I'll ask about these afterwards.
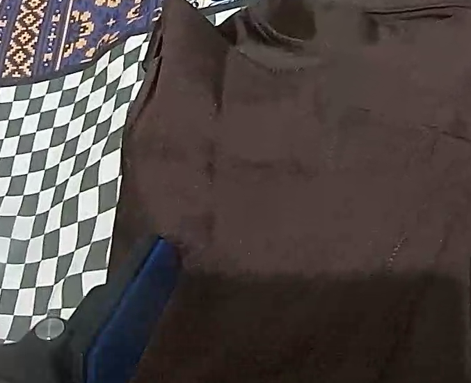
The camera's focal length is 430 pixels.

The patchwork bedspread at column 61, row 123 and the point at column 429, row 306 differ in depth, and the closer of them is the point at column 429, row 306.
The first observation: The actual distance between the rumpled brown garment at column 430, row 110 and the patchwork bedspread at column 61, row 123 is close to 0.215 meters.
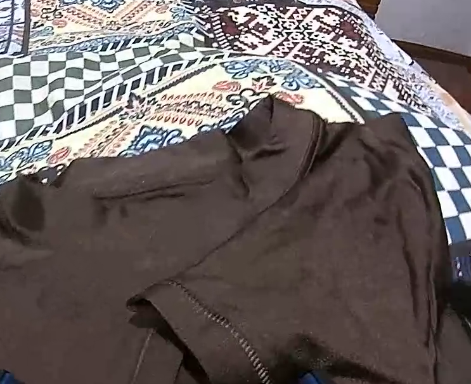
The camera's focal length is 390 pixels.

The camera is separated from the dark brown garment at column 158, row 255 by 0.142 meters.
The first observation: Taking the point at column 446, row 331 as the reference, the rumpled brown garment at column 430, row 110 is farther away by 0.029 meters.
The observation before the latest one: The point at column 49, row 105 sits 0.266 meters from the camera.
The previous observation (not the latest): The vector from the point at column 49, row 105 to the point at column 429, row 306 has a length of 0.254 meters.
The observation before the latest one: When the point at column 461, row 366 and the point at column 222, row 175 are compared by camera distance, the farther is the point at column 222, row 175.
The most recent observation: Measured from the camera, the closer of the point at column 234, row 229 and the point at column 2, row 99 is the point at column 234, row 229.
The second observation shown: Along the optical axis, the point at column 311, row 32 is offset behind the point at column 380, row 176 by 0.245 meters.
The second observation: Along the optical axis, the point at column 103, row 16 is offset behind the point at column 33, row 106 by 0.115 meters.
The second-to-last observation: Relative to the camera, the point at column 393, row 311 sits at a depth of 0.114 meters.
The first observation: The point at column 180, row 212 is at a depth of 0.139 meters.
